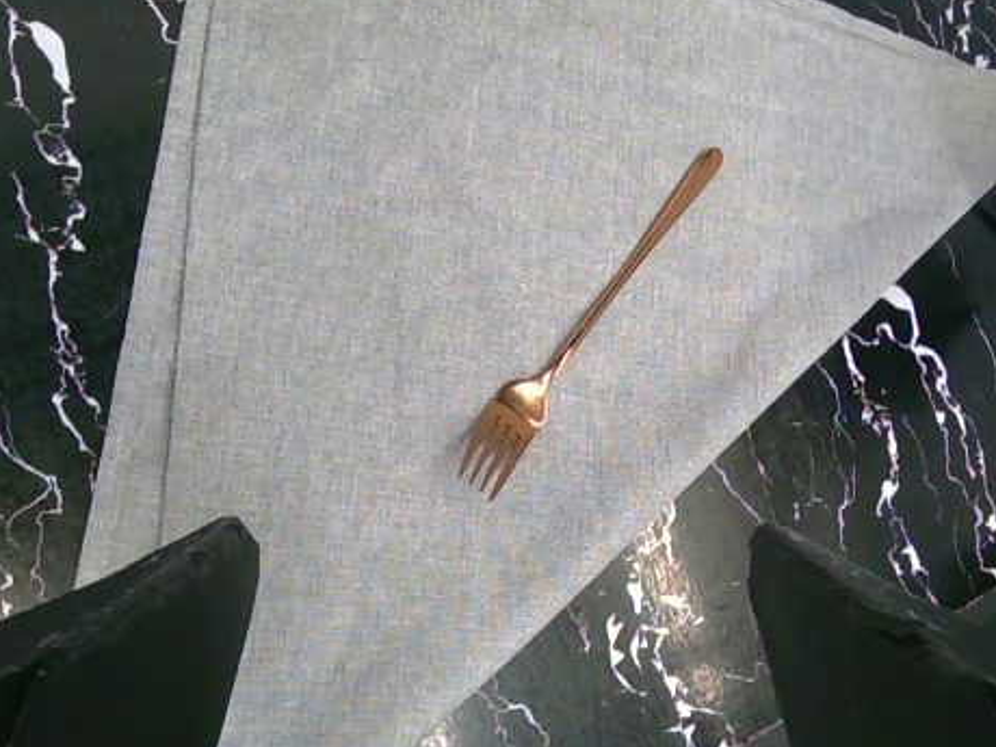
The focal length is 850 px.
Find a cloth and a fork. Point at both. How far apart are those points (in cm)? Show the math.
Cloth: pixel (440, 107), depth ≈ 35.8 cm
Fork: pixel (503, 431), depth ≈ 35.5 cm
Gap in the image plane ≈ 14.0 cm
Depth gap = 35.8 - 35.5 = 0.3 cm
Straight-line distance = sqrt(gap in the image plane^2 + depth gap^2) = sqrt(14.0^2 + 0.3^2) = 14.0 cm
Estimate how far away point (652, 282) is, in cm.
39.2
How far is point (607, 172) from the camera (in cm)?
38.8
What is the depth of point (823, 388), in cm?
43.1
